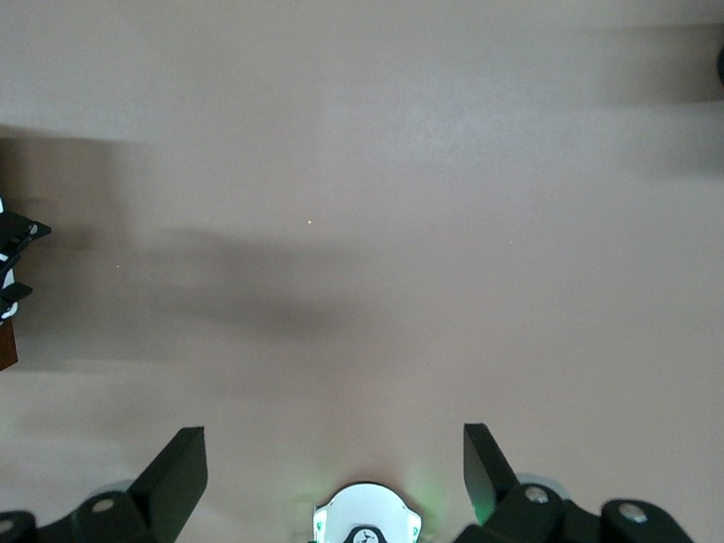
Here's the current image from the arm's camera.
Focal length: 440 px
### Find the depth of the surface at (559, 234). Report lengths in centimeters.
Approximately 65.4 cm

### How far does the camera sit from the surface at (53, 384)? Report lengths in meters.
Approximately 0.745 m

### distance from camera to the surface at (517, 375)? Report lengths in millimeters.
Approximately 705 mm

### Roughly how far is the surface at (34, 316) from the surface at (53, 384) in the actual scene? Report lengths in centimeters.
Approximately 12.3 cm

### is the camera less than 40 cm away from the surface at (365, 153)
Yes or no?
No

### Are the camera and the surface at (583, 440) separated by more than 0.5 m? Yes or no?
Yes

